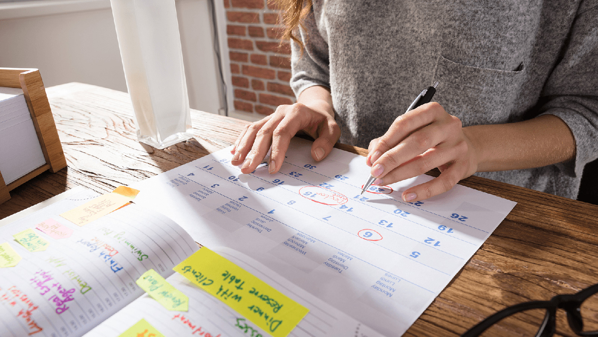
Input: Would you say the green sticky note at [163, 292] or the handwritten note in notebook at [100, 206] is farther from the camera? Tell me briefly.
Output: Farther: the handwritten note in notebook
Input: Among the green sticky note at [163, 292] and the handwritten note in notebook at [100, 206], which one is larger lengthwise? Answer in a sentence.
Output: That would be the handwritten note in notebook.
